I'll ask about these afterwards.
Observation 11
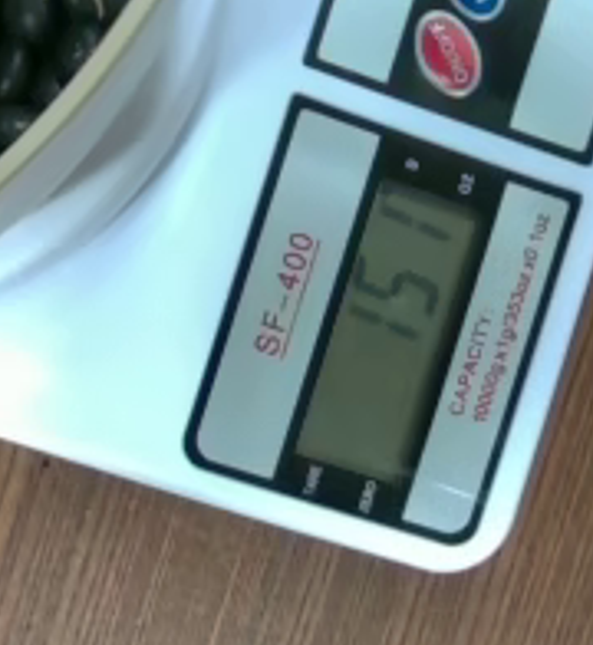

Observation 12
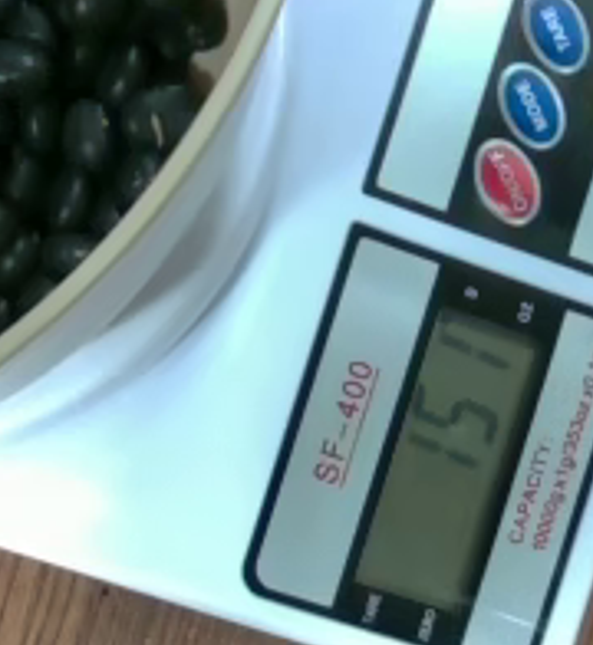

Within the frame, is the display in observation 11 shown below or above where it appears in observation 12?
Above
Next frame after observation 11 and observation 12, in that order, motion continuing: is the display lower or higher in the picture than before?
Lower
